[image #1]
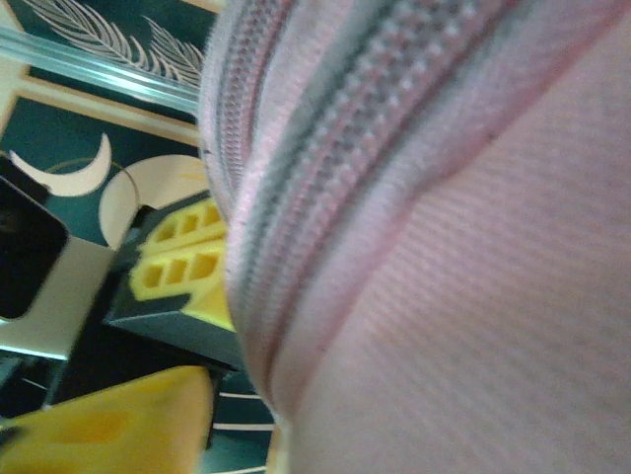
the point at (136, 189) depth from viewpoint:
75.3 centimeters
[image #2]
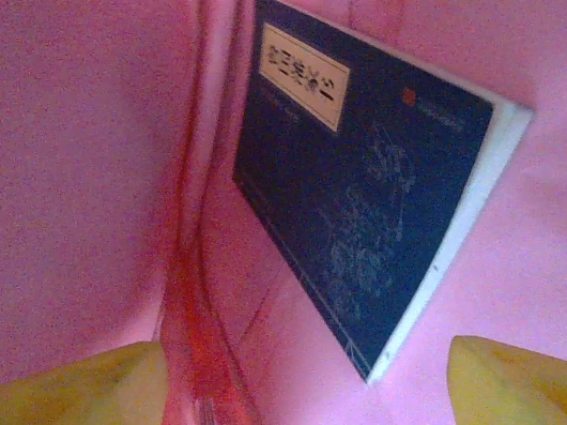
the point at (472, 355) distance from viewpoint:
7.9 centimeters
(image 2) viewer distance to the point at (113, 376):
7.5 centimeters
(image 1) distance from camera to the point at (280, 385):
7.6 centimeters
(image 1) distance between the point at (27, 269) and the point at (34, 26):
77.7 centimeters
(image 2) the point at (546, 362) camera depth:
7.4 centimeters
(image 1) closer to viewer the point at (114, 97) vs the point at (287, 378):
the point at (287, 378)
